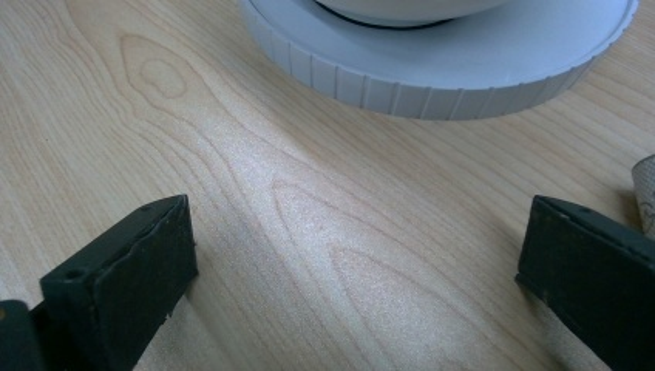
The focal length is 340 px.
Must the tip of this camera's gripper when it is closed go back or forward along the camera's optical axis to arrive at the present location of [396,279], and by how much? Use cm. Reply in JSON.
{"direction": "back", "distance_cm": 1.9}

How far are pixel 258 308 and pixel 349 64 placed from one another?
81 millimetres

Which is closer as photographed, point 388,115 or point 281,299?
point 281,299

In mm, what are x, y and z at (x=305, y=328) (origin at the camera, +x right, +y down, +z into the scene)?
(-6, 38, 88)

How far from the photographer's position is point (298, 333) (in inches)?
3.43

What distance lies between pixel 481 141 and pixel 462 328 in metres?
0.06

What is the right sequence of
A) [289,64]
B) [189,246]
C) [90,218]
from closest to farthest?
[189,246]
[90,218]
[289,64]

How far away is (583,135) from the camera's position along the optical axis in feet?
0.38

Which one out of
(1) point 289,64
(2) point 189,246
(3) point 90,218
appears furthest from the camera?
(1) point 289,64

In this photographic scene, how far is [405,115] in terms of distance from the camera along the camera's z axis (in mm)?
118

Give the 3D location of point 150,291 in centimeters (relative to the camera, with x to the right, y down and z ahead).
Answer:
(-3.3, 2.0, 6.3)

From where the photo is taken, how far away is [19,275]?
9.4 centimetres

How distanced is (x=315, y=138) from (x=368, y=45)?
38 millimetres

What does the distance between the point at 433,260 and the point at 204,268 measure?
0.07 m

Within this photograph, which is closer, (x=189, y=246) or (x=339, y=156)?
(x=189, y=246)

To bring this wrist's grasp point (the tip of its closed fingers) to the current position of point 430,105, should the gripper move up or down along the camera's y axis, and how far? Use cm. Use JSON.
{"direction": "up", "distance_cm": 3.3}

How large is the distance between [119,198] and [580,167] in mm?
149

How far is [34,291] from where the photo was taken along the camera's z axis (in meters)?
0.09

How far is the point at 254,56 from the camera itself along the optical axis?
0.13 metres

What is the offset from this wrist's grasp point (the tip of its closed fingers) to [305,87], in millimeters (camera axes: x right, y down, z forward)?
(-17, -43, 13)

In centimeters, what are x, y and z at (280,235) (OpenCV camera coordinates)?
(-1.4, 1.5, 9.9)

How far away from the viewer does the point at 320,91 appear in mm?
124

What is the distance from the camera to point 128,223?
6.4 centimetres

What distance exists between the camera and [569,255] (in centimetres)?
7.0

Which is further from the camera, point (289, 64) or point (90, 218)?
point (289, 64)

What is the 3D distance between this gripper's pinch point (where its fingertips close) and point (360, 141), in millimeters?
22

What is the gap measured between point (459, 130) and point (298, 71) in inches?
2.41
